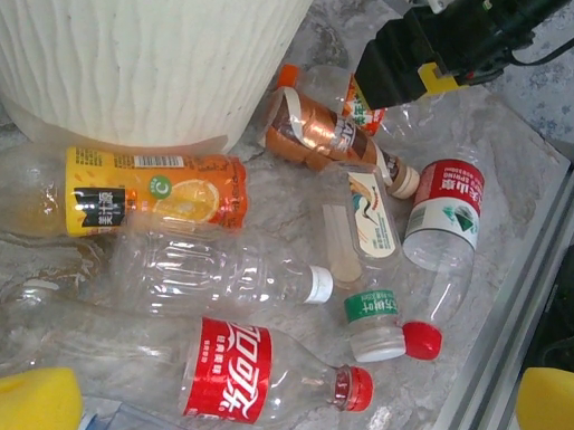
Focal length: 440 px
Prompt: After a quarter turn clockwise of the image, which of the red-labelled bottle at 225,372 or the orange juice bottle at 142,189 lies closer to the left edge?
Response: the red-labelled bottle

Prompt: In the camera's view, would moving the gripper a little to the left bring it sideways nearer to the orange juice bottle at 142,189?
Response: yes

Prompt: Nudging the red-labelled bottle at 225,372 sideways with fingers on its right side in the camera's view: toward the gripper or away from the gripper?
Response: away from the gripper

